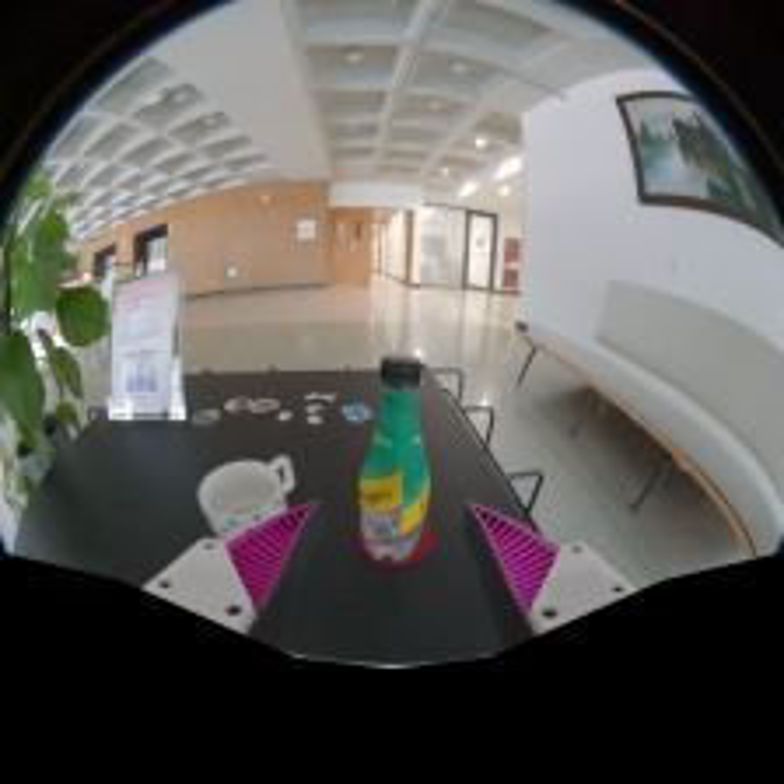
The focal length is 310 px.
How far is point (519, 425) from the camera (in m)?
1.363
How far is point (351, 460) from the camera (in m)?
0.458
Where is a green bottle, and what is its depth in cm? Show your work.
Pixel: (397, 477)
Endpoints: (365, 460), (425, 460)
Size in the image = 425 - 365 = 60 px
True size: about 4.8 cm
Distance from the camera = focal length * true size / size in the image = 310 * 4.8 / 60 = 24.8 cm
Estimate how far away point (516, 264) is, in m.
7.431
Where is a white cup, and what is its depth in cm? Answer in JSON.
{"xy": [239, 495], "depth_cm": 30.2}
